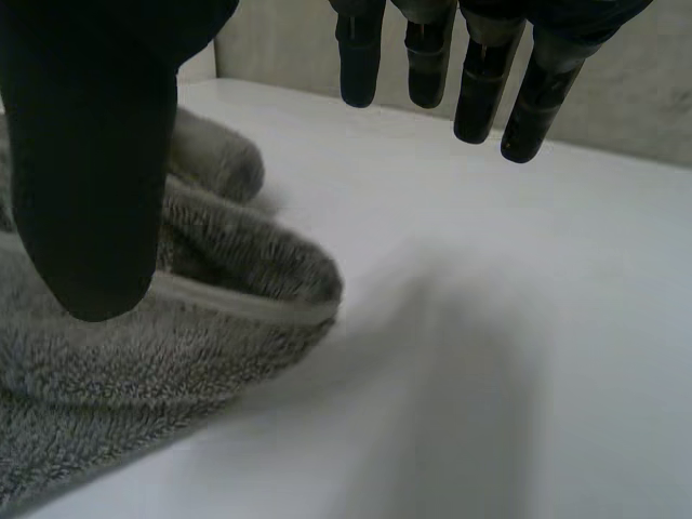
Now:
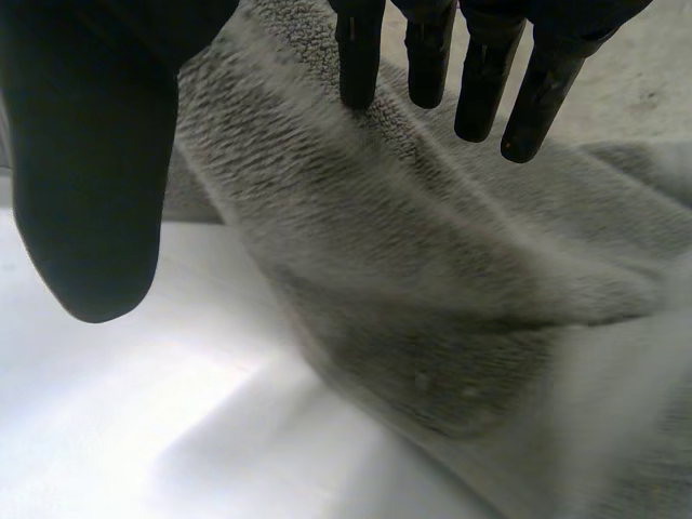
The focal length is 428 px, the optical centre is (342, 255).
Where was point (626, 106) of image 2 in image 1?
[655, 109]
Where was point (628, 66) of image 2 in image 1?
[661, 65]
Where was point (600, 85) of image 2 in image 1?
[628, 85]
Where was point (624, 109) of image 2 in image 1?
[652, 112]
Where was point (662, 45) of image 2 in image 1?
out of view
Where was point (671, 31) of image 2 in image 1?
out of view
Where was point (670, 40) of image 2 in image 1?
out of view
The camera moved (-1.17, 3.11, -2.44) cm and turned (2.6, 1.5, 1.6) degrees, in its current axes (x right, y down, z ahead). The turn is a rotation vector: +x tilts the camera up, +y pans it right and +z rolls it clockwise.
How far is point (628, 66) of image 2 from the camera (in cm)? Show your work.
Same point in image 1: (661, 65)
Lens distortion: small
Corrected for the turn = (661, 65) rotated by (-2.6, -1.5, -1.6) degrees = (633, 83)
Disparity in y = 83 − 66 = 17 px
Pixels from centre = 83 − 255 = -172 px
Depth = (focal length × move down − pixels from centre × move ahead) / disparity = (428 × 3.11 − (-172) × (-2.44)) / 17 = (1331.08 − 419.68) / 17 = 911.4 / 17 = 53.6 cm
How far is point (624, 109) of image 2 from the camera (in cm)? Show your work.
Same point in image 1: (652, 112)
Lens distortion: small
Corrected for the turn = (652, 112) rotated by (-2.6, -1.5, -1.6) degrees = (627, 128)
Disparity in y = 128 − 109 = 19 px
Pixels from centre = 128 − 255 = -127 px
Depth = (focal length × move down − pixels from centre × move ahead) / disparity = (428 × 3.11 − (-127) × (-2.44)) / 19 = (1331.08 − 309.88) / 19 = 1021.2 / 19 = 53.7 cm
